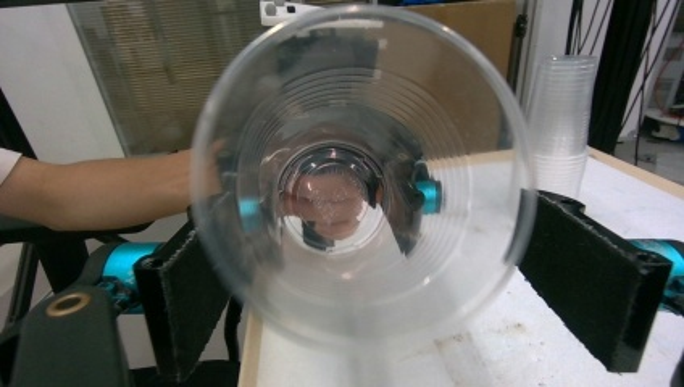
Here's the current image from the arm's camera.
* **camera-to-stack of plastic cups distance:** 35 cm
